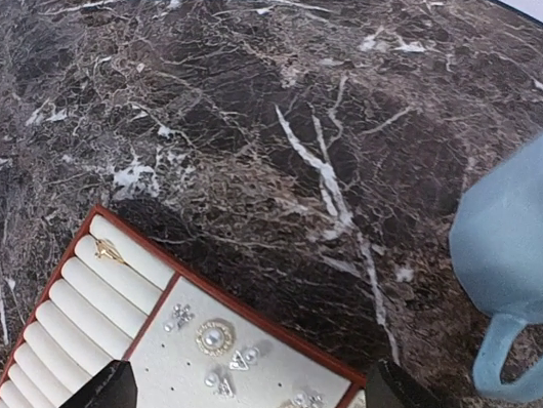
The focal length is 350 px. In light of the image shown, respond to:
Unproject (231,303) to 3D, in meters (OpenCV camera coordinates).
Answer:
(-0.017, 0.042, 0.144)

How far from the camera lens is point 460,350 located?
14.6cm

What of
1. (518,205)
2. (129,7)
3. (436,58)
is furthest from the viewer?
(129,7)

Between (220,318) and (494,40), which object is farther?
(494,40)

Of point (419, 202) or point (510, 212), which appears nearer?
point (510, 212)

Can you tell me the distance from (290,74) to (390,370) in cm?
17.1

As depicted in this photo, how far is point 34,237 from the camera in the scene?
19.2 cm

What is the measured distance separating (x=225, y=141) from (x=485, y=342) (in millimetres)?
170

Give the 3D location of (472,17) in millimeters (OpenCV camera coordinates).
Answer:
(149, -134, 203)

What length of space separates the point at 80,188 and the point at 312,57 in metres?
0.17

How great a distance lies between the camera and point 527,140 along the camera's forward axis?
6.80 inches

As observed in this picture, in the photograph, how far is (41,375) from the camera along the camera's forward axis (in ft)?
0.46

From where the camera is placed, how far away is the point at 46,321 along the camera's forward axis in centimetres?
15.0

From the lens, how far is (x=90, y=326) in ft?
0.49

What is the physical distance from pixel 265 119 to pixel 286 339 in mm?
119

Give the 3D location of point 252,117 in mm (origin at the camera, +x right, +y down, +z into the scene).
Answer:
(-11, -49, 196)

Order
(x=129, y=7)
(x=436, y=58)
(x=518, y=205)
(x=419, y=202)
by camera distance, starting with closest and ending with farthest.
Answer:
(x=518, y=205) < (x=419, y=202) < (x=436, y=58) < (x=129, y=7)

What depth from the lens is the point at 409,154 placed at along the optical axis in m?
0.18

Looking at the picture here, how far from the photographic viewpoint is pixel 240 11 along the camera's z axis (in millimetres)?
224

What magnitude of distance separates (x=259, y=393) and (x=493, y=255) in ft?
0.36

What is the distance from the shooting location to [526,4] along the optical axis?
21.3 centimetres

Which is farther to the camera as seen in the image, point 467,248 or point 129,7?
point 129,7
